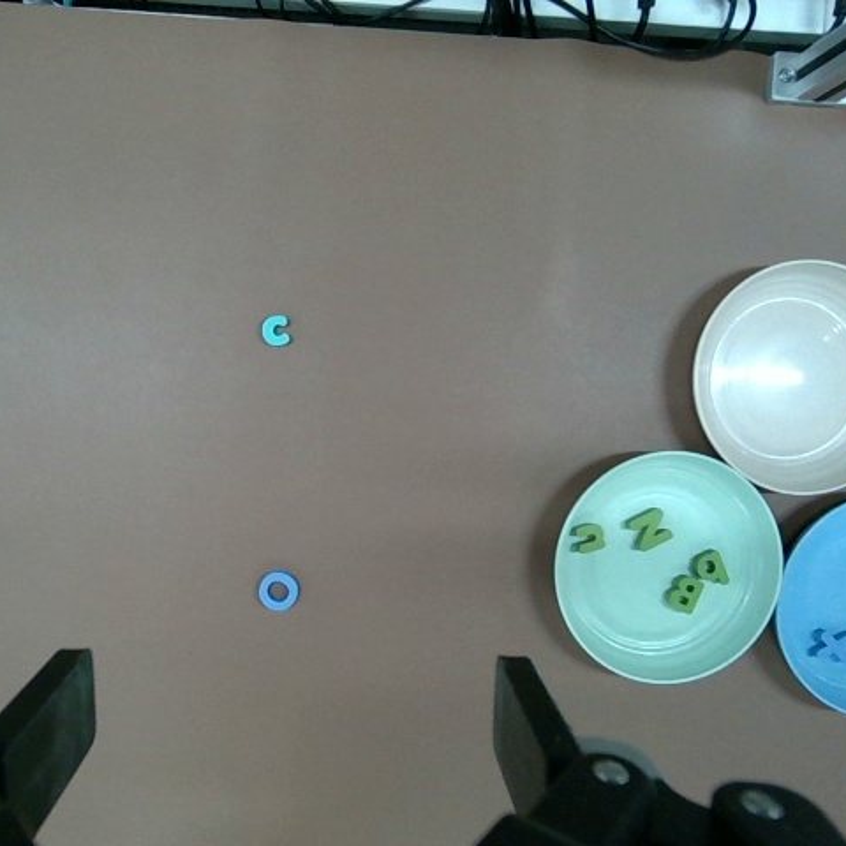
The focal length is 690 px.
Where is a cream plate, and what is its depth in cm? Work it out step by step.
Pixel: (799, 376)
Edges: (794, 261), (794, 494)
Size in pixels = 494 - 261 = 233 px
Actual size ≈ 19.8 cm
Depth = focal length × actual size / size in pixels = 690 × 19.8 / 233 = 58.6 cm
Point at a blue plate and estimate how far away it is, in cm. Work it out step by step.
Pixel: (813, 642)
Edges: (835, 508), (835, 709)
Size in pixels = 709 - 508 = 201 px
Actual size ≈ 17.3 cm
Depth = focal length × actual size / size in pixels = 690 × 17.3 / 201 = 59.4 cm
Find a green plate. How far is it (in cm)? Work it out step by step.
Pixel: (612, 610)
Edges: (586, 651), (750, 486)
Size in pixels = √((750 - 586)² + (651 - 486)²) = 233 px
Actual size ≈ 19.6 cm
Depth = focal length × actual size / size in pixels = 690 × 19.6 / 233 = 58.0 cm
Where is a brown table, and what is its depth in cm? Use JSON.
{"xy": [32, 210], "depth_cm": 55.9}
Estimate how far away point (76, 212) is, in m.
0.561
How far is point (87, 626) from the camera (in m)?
0.575
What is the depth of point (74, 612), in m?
0.574
